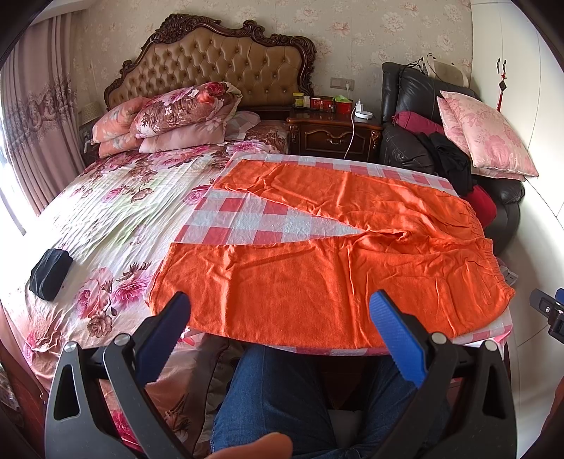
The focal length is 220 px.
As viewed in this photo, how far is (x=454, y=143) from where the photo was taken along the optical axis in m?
0.784

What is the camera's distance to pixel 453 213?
45.6cm

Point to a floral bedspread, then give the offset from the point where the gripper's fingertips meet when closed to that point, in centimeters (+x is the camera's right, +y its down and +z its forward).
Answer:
(105, 219), offset (-79.8, -8.7, 61.0)

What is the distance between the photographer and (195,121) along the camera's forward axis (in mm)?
1081

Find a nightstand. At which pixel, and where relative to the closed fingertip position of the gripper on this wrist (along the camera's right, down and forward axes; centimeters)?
(331, 130), offset (28.7, -61.9, 101.8)

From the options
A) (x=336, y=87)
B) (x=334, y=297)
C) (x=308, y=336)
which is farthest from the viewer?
(x=336, y=87)

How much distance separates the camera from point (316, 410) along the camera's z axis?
270 mm

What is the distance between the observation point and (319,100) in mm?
1251

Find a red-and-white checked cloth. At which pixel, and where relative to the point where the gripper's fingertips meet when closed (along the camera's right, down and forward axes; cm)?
(254, 222), offset (-6.3, -5.4, 36.0)

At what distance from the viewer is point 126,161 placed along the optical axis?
1.221m

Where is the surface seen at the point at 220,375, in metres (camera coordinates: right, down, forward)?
(-0.170, 0.400, 0.487)

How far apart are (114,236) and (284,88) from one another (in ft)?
4.635

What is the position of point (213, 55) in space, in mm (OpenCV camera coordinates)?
(-525, -1346, 1197)

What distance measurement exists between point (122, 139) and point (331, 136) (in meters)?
1.567

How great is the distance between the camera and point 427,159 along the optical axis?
0.767m

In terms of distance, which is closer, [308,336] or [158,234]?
[308,336]

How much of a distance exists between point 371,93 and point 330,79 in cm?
32.2

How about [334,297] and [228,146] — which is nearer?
[334,297]

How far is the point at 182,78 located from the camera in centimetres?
136.2

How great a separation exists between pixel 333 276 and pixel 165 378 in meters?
0.419
